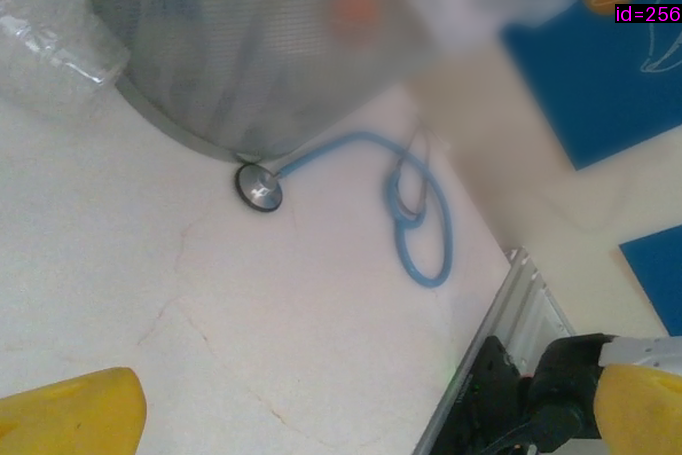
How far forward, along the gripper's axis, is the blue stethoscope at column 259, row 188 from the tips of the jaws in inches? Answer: About 11.3 in, forward only.
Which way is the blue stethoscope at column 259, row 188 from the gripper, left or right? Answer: Hmm, left.
